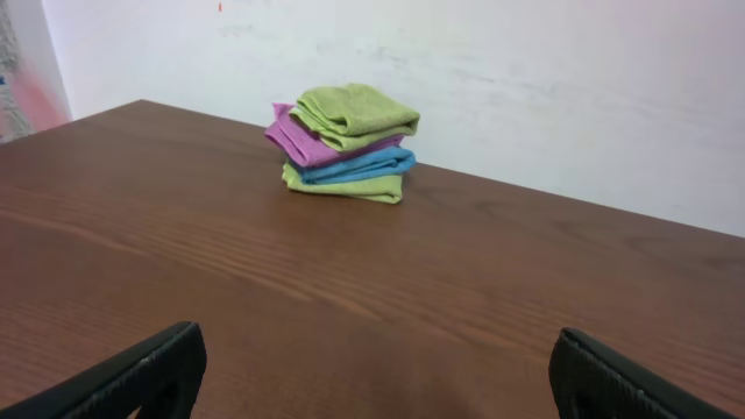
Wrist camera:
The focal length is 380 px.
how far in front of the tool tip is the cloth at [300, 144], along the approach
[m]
Around 0.365 m
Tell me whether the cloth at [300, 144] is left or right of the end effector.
Left
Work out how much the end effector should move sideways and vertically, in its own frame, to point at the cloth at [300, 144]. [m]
Left: 0.089 m and down: 0.055 m
